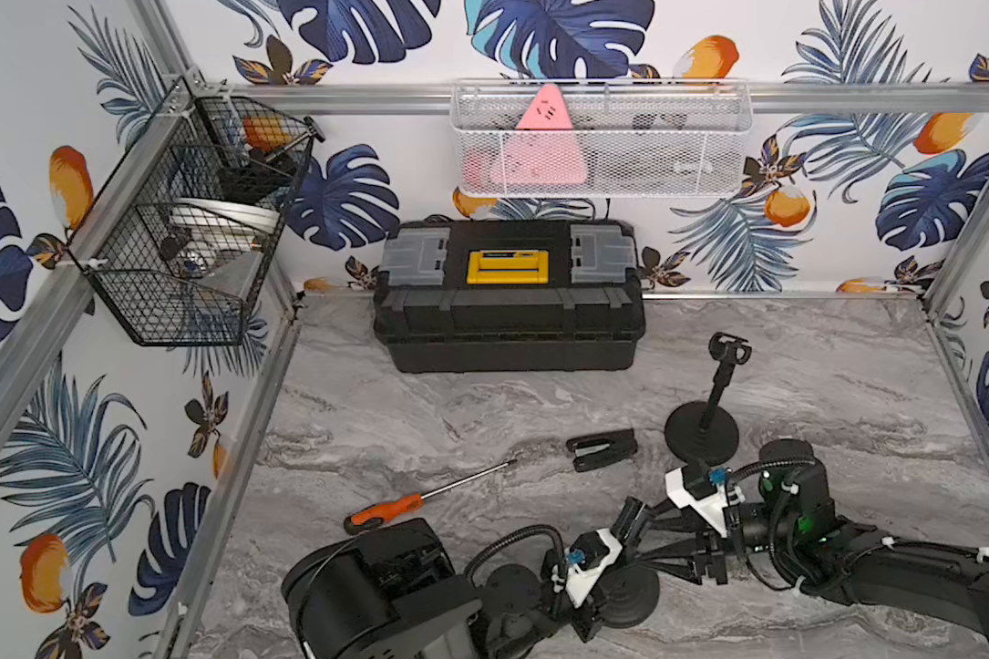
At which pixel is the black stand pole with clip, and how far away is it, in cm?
(731, 351), 89.1 cm
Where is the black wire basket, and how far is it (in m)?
(177, 252), 0.848 m
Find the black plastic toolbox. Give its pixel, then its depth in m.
(452, 294), 0.999 m
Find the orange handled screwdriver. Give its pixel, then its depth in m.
(370, 513), 0.939 m
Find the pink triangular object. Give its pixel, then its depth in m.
(543, 148), 0.914 m
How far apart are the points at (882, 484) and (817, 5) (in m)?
0.665
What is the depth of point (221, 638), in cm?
85.9
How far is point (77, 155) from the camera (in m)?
0.751
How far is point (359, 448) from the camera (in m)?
1.036
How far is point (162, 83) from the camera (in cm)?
90.7
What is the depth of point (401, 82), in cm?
93.9
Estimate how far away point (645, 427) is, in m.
1.060
